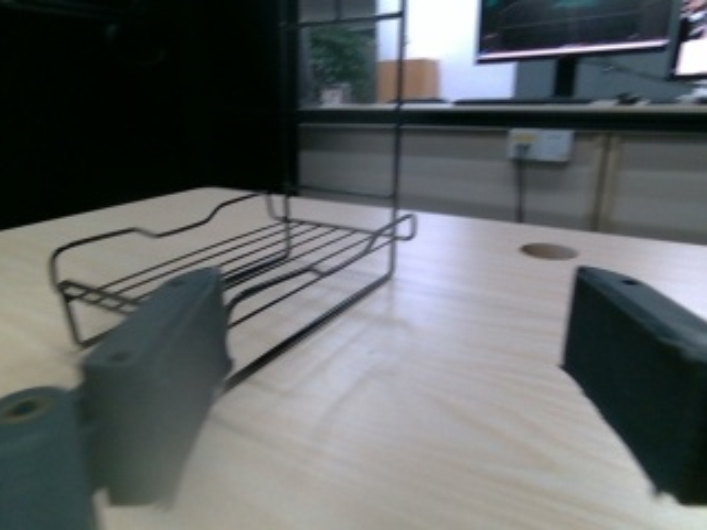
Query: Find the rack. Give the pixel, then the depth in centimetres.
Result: column 230, row 259, 42.2 cm
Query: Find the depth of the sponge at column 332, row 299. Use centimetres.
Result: I can't find the sponge in this picture.
